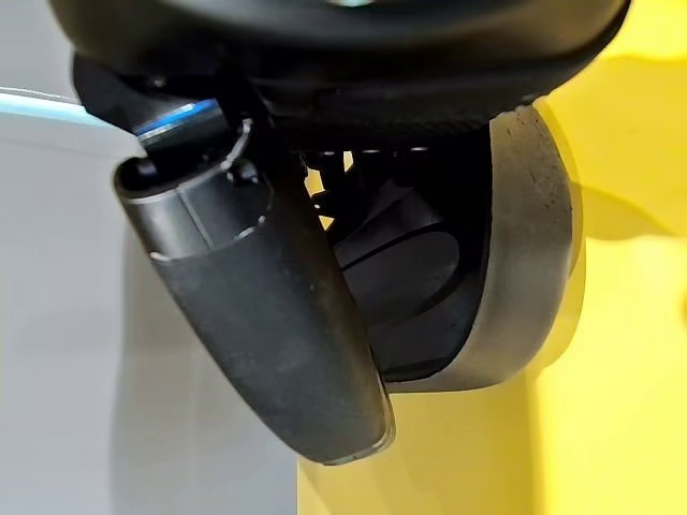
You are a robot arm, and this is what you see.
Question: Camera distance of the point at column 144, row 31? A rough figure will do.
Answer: 38 millimetres

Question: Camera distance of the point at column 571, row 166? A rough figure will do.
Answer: 131 millimetres

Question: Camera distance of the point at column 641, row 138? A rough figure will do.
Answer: 110 millimetres

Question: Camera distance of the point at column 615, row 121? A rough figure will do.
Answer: 118 millimetres

